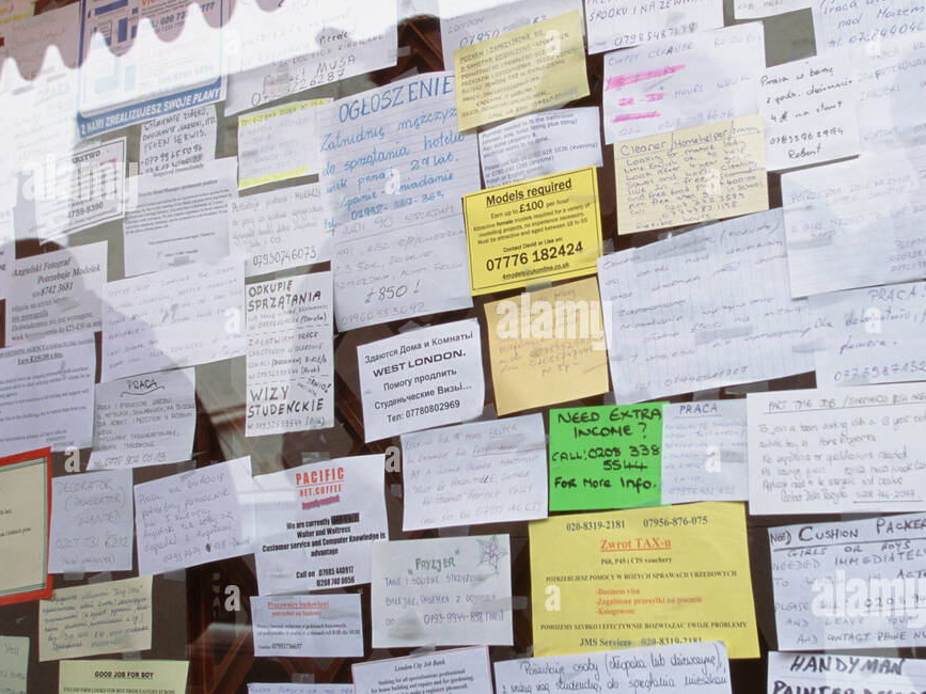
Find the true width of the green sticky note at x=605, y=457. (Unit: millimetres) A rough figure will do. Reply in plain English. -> 102 millimeters
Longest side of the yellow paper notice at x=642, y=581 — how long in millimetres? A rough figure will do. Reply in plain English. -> About 201 millimeters.
